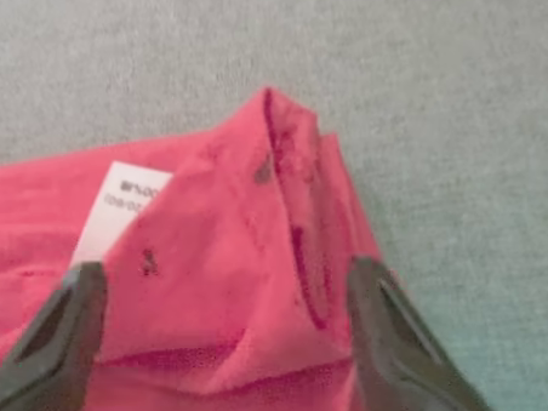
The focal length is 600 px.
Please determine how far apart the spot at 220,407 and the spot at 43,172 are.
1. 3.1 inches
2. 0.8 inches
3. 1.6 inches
1. 3.1 inches

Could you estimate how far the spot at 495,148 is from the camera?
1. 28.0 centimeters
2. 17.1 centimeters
2. 17.1 centimeters

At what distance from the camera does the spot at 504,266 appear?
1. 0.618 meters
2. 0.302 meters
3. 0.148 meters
3. 0.148 meters

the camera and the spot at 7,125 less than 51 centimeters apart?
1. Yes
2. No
1. Yes

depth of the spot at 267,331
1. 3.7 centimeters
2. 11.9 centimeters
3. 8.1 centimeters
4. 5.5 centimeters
2. 11.9 centimeters

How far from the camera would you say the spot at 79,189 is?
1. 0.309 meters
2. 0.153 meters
2. 0.153 meters

